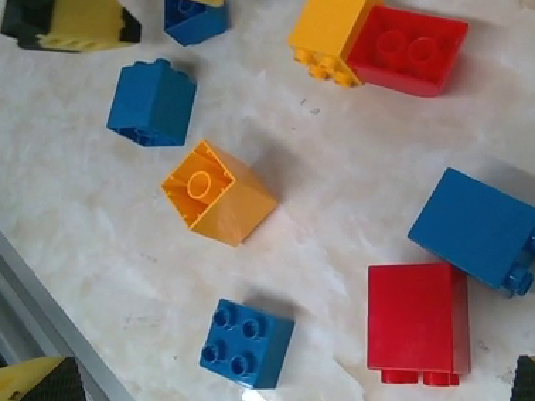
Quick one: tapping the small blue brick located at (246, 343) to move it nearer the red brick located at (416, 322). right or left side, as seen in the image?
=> left
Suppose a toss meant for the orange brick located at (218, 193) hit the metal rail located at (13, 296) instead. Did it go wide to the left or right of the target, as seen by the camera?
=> left
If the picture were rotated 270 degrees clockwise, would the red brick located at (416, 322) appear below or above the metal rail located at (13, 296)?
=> above
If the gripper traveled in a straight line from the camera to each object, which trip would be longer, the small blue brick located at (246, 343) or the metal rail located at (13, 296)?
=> the metal rail
